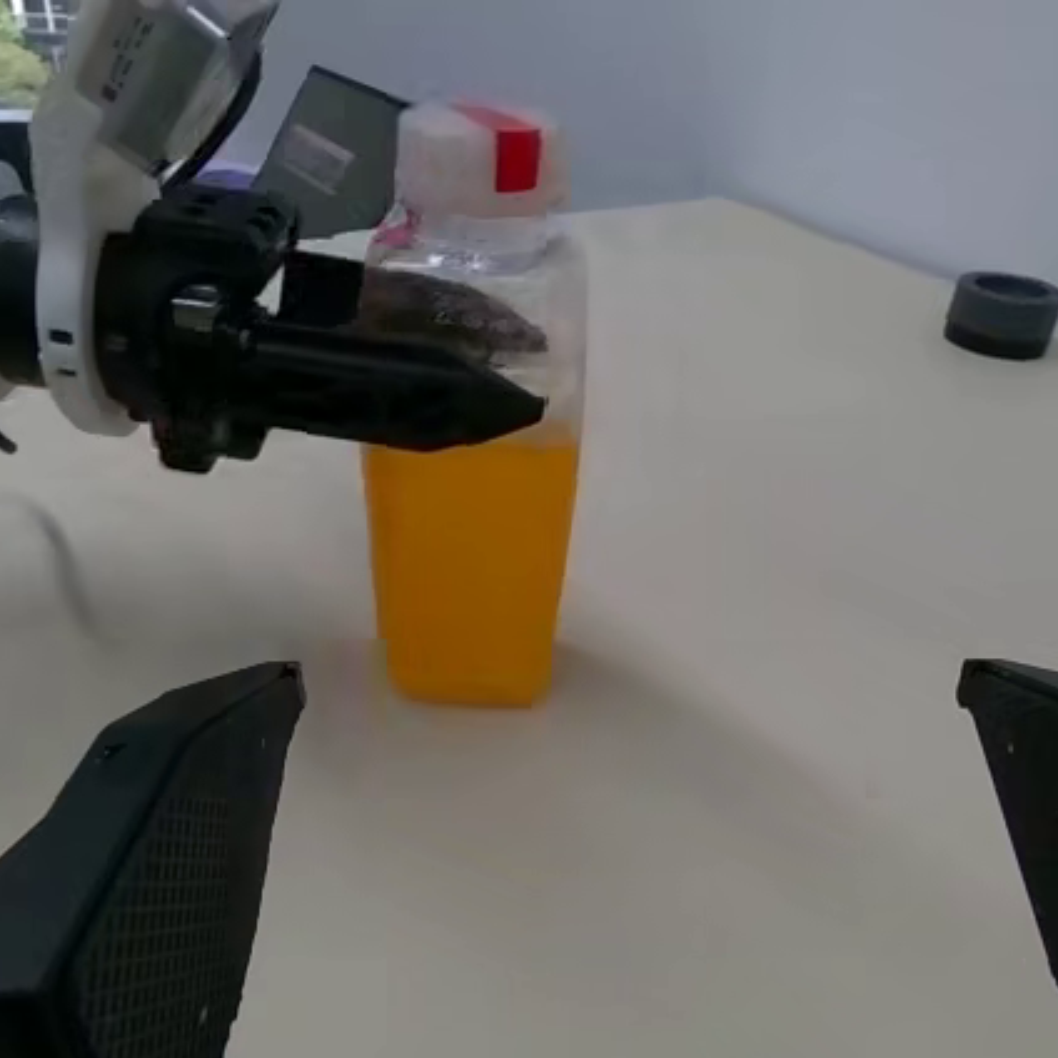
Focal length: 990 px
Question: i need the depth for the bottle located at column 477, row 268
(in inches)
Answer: approx. 9.7 inches

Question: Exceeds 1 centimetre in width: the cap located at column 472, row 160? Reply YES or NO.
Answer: YES

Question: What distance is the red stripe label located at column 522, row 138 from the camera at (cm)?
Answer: approx. 23.8 centimetres

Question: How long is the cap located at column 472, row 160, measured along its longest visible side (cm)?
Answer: approx. 4.2 centimetres

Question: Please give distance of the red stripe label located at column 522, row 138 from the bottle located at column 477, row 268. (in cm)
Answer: approx. 3.2 centimetres

